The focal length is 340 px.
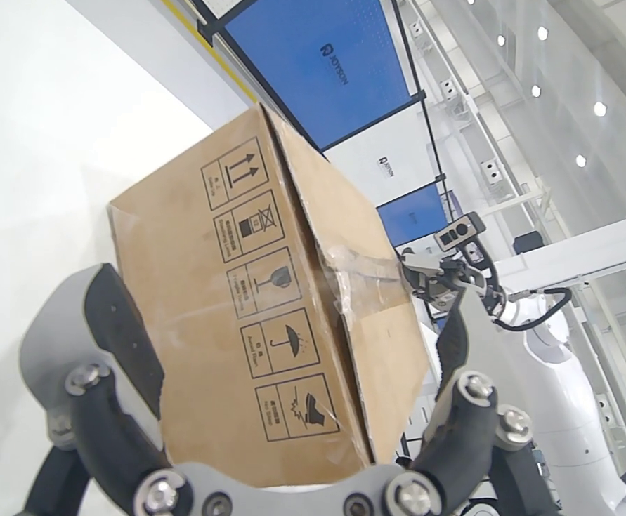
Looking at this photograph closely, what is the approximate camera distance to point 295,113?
285.5 cm

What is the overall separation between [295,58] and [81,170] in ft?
8.401

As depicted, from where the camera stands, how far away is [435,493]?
61 millimetres

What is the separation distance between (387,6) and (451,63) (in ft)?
14.114

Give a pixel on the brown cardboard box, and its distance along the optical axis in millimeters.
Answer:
(251,238), 220 millimeters

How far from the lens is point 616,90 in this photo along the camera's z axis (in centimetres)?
427.2

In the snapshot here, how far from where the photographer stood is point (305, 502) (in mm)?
59

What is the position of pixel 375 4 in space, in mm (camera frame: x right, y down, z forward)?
(396, -1626, 2188)

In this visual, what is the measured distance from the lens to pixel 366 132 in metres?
3.209

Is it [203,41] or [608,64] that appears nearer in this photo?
[203,41]

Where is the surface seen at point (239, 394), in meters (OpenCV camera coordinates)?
(-0.046, 0.087, 0.207)

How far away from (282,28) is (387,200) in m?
2.432

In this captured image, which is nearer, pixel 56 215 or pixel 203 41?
pixel 56 215

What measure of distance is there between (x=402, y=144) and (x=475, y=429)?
11.936ft

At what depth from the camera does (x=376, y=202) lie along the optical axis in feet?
13.809

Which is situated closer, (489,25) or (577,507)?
(577,507)

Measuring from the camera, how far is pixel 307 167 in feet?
0.803

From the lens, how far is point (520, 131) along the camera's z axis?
5611 mm
